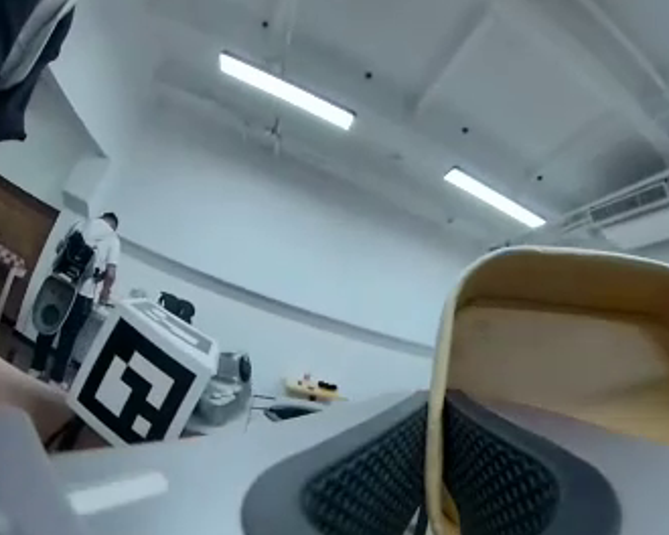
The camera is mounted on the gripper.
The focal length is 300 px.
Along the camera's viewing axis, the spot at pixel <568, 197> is 2.88 meters out.
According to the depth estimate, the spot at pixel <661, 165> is 1.77 meters from the camera.
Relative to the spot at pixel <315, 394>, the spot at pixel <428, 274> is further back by 0.71 meters.
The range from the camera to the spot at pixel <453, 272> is 3.93 meters.
